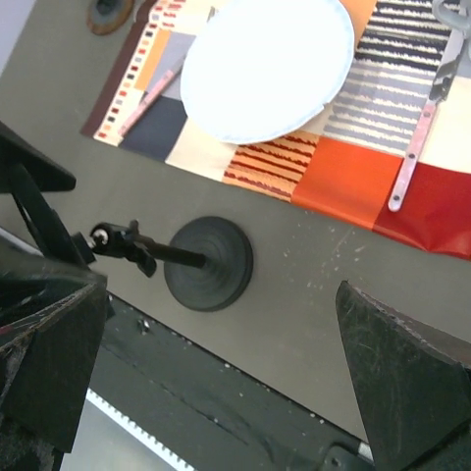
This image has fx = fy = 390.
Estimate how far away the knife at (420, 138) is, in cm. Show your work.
Real size ≈ 17.1 cm
Edge pixels: (392, 211), (451, 60)
Size in pixels = sqrt((451 - 392)^2 + (211 - 60)^2) = 162 px
Depth = focal length * real size / size in pixels = 390 * 17.1 / 162 = 41.2 cm
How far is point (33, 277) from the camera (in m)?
0.187
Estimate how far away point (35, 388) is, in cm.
9.3
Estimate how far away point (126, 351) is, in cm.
47.5
